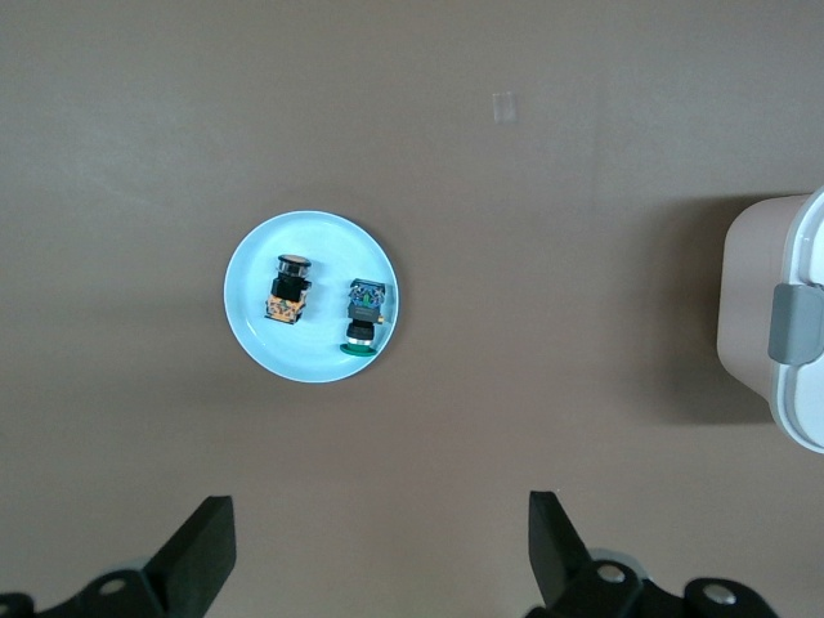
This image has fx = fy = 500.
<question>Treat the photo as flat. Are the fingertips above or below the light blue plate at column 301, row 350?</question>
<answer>In the photo, the fingertips are below the light blue plate at column 301, row 350.</answer>
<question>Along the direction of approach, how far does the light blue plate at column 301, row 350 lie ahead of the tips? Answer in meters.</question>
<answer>About 0.388 meters, forward only.</answer>
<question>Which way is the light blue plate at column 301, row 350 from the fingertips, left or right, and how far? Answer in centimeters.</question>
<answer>It's 11.7 centimeters to the left.</answer>
